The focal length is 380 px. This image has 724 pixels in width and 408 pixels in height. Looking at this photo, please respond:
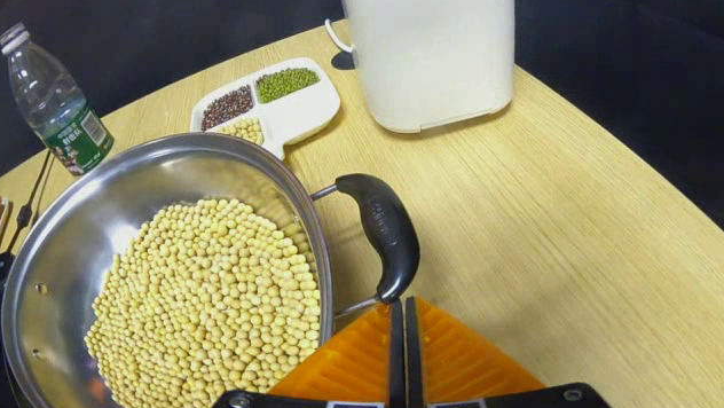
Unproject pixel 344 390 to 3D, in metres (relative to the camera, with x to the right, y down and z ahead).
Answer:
(-0.006, 0.060, 0.091)

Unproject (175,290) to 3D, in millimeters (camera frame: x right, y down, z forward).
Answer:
(-129, 73, 226)

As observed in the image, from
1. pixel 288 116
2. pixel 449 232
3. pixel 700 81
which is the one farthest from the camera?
pixel 700 81

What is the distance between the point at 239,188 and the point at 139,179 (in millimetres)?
95

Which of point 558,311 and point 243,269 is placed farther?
point 243,269

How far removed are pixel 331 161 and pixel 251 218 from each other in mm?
84

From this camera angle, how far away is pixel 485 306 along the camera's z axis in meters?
0.18

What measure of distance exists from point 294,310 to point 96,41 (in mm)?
575

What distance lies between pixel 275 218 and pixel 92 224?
0.575 feet

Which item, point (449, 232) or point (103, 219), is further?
point (103, 219)

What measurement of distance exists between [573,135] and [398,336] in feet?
0.73

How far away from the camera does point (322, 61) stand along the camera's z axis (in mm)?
404

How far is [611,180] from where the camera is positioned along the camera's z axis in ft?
0.69

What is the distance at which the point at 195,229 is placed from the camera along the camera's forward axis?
253 millimetres

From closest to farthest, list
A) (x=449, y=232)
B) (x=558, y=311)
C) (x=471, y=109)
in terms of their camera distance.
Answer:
(x=558, y=311) < (x=449, y=232) < (x=471, y=109)

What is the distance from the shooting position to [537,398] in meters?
0.07

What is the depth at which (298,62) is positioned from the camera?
0.38 m

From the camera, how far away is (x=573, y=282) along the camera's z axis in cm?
17.8

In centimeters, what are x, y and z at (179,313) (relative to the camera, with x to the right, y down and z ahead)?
(-12.2, 8.7, 21.4)

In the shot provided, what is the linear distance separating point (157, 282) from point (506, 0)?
0.33 meters

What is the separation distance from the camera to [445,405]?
0.07 meters

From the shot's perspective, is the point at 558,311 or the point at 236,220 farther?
the point at 236,220

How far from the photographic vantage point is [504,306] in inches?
7.17
